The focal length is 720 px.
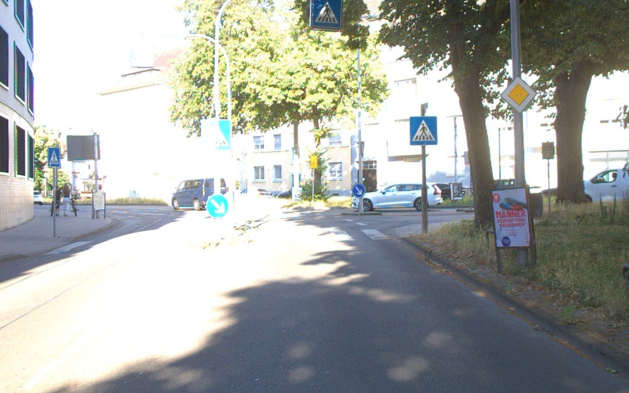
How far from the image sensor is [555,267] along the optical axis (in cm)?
1052

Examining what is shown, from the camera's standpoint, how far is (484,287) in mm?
10613

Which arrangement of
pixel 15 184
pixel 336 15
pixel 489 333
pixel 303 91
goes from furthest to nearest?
pixel 303 91 > pixel 15 184 > pixel 336 15 > pixel 489 333

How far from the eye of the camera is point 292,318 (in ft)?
27.4

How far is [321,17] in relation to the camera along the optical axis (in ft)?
60.5

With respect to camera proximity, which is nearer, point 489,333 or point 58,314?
point 489,333

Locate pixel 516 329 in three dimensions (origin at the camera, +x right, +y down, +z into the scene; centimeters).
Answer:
(213, 134, 767)

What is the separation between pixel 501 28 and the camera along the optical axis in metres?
16.7

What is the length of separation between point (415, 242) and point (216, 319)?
9.32 metres

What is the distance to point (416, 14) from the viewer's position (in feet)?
54.6

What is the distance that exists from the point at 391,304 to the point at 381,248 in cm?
747

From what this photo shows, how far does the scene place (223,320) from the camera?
8.19 metres

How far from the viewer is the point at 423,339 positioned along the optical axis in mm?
7292

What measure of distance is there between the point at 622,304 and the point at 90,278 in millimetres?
8442

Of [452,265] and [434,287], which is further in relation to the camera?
[452,265]

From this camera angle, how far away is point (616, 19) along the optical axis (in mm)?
15843

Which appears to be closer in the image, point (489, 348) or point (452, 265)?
point (489, 348)

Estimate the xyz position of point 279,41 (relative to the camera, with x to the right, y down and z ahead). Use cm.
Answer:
(-227, -972, 4732)

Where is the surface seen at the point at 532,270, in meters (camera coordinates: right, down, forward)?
(3.23, 1.05, 10.71)

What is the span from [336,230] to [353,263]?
8.94m

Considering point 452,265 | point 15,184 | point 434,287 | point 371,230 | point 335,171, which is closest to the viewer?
point 434,287

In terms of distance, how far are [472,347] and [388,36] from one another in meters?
14.5

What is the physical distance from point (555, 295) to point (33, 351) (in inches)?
237
